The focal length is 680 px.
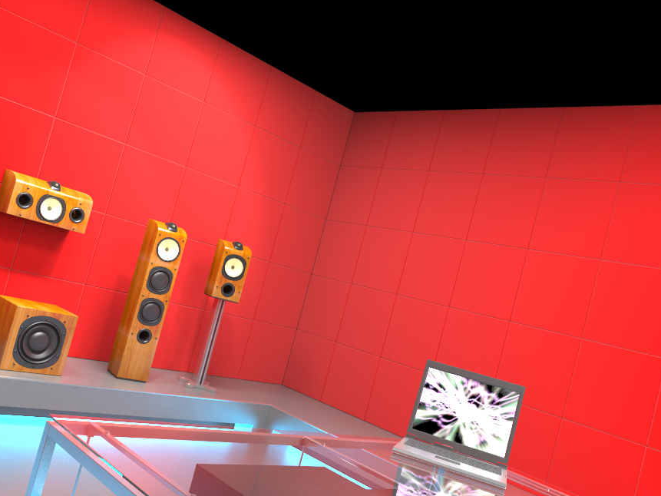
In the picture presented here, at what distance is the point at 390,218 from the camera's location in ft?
18.1

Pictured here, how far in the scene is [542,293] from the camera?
4.45 metres

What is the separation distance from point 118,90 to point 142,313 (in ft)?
4.98

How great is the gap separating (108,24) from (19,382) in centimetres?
237

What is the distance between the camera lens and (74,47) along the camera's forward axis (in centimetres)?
433

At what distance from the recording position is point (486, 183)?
16.2ft

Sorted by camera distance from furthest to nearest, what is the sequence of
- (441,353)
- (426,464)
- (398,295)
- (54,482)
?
(398,295) → (441,353) → (54,482) → (426,464)

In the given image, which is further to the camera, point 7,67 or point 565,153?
point 565,153

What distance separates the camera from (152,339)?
4.38m

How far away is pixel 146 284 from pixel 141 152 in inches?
39.5

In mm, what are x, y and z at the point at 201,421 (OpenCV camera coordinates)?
(-890, 1194, 4663)

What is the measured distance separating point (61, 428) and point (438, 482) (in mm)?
982

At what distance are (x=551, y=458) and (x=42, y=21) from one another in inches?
162

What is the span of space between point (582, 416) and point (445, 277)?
1.38 m

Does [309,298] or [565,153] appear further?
[309,298]

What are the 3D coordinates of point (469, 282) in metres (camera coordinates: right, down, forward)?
(0.99, 0.24, 4.85)

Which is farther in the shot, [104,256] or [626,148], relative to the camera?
[104,256]

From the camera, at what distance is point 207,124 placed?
508cm

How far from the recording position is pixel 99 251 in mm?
4620

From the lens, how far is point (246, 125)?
5316mm

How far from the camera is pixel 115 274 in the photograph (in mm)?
4724

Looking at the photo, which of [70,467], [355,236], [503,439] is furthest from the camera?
[355,236]

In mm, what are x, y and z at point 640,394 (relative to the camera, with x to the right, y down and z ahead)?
(1757, 829, 3890)
